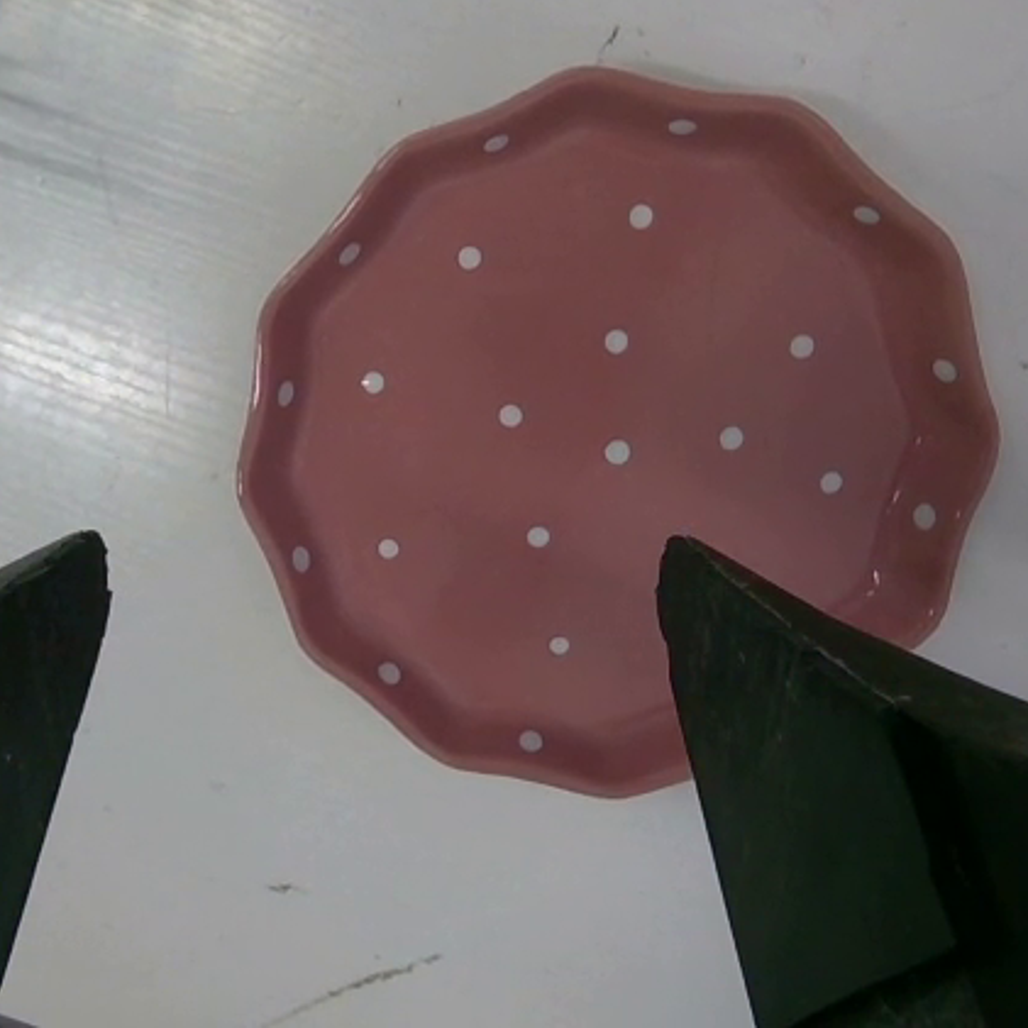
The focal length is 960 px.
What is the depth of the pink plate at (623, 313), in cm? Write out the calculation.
Actual size ≈ 19.4 cm
Edge pixels: (274, 573), (962, 281)
Apparent size = sqrt((962 - 274)^2 + (573 - 281)^2) = 747 px
Depth = focal length * actual size / apparent size = 960 * 19.4 / 747 = 24.9 cm
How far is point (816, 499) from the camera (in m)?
0.266
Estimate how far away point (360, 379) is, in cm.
26.6
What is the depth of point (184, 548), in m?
0.291
